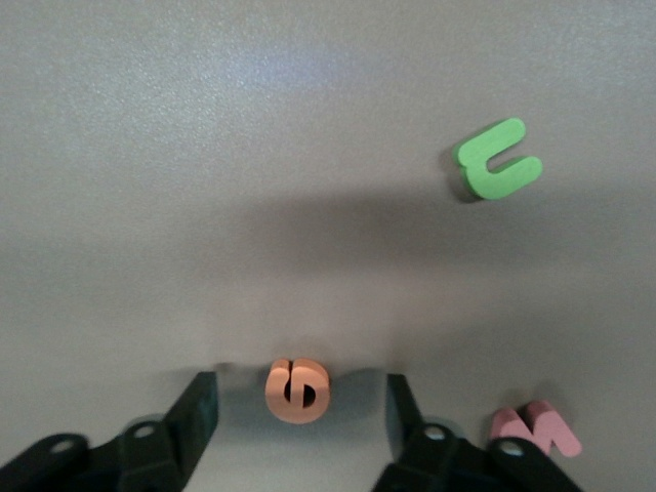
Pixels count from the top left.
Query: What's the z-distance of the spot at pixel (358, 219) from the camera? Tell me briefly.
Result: Approximately 148 millimeters.
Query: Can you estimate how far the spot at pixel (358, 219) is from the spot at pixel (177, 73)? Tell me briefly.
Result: My estimate is 82 millimeters.
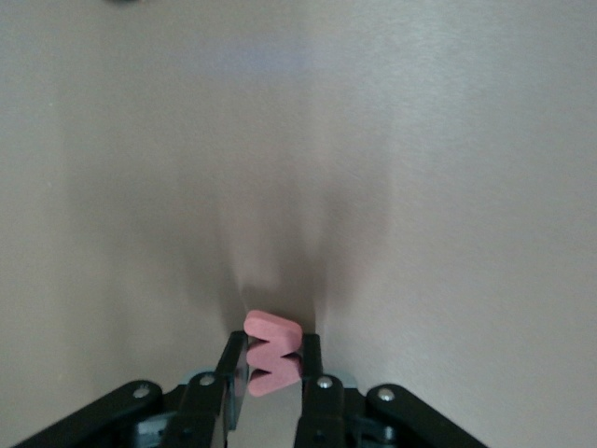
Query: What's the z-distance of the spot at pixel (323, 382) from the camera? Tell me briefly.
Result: Approximately 116 millimeters.
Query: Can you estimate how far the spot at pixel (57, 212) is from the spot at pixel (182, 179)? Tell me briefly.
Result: My estimate is 61 millimeters.
